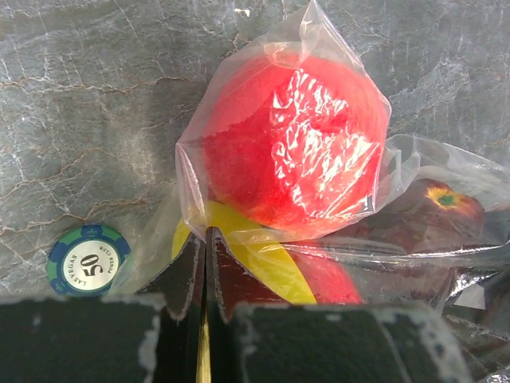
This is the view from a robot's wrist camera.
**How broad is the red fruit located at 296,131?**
75 mm

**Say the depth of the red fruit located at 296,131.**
134 mm

